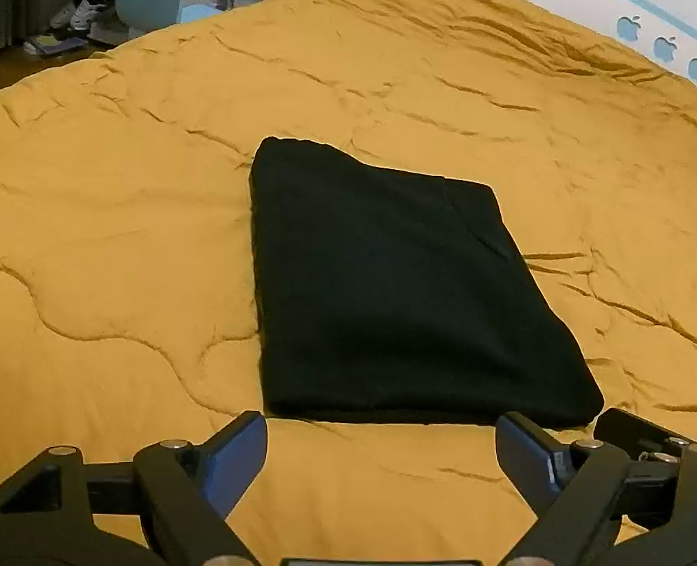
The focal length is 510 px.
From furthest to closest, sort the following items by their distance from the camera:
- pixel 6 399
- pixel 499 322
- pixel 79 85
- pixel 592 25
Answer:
pixel 592 25 → pixel 79 85 → pixel 499 322 → pixel 6 399

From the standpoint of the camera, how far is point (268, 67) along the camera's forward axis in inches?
32.90

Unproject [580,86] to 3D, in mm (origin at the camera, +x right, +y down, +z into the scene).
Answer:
(812, -706, 1600)

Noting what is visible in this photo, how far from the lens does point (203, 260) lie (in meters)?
0.410

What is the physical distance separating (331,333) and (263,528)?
0.150 metres

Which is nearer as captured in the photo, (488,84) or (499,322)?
(499,322)

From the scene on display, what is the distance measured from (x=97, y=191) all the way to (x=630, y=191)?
37.98 inches

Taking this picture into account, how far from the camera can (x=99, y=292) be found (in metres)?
0.337

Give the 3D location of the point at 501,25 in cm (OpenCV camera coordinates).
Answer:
(52.2, -91.0, 158.0)

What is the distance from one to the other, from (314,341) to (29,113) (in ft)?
1.558

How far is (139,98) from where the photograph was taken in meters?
0.620

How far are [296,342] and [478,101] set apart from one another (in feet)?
3.039

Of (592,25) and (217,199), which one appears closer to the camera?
(217,199)

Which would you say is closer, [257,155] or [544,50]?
[257,155]

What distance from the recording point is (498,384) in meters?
0.377

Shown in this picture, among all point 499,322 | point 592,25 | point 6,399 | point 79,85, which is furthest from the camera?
point 592,25

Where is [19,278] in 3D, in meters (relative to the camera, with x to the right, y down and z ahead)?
(-0.241, -0.005, 0.320)

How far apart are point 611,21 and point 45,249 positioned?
2.272 metres

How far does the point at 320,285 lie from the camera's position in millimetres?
400

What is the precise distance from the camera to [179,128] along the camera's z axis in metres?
0.588

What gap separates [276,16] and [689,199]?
1106 mm

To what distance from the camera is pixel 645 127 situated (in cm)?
148.0

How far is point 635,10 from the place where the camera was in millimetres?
1734
